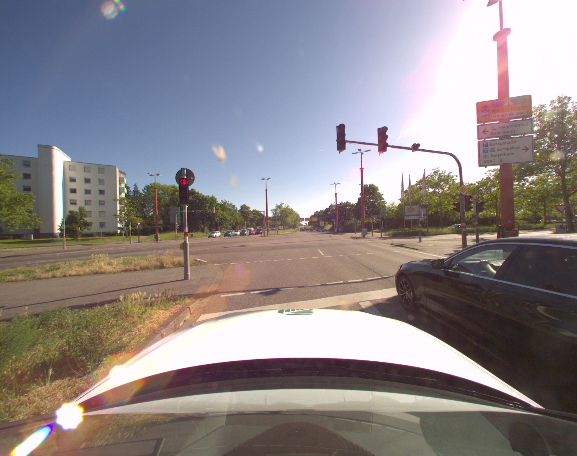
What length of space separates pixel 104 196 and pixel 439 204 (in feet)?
250

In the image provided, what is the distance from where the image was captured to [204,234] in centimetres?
6733

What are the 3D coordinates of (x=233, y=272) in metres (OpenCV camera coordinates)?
(-2.12, 1.64, 7.79)

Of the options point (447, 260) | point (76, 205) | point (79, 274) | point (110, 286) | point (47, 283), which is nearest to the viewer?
point (447, 260)

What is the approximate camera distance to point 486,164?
9658mm

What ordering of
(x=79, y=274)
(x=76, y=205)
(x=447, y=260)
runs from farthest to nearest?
(x=76, y=205) > (x=79, y=274) > (x=447, y=260)

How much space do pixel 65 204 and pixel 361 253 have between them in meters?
71.0

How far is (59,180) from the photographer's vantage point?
50.2m

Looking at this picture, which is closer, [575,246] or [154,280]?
[575,246]

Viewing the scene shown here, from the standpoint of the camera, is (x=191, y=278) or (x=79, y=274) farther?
(x=79, y=274)

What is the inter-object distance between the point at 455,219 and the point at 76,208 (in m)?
108

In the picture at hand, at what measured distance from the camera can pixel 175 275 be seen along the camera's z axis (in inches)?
297

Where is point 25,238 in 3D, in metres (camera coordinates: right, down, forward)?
(-52.62, 2.28, 42.50)

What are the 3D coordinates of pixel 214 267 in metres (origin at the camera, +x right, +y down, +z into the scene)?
(-3.28, 1.68, 9.05)

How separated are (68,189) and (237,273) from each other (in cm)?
6966

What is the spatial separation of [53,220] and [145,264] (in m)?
60.7

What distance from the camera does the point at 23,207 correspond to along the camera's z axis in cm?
3538

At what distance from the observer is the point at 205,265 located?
31.1ft

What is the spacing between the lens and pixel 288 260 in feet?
34.4

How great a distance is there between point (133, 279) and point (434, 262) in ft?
27.4

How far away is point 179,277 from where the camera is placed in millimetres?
7095

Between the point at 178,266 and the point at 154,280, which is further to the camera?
the point at 178,266

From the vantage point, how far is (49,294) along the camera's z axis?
5.61 m
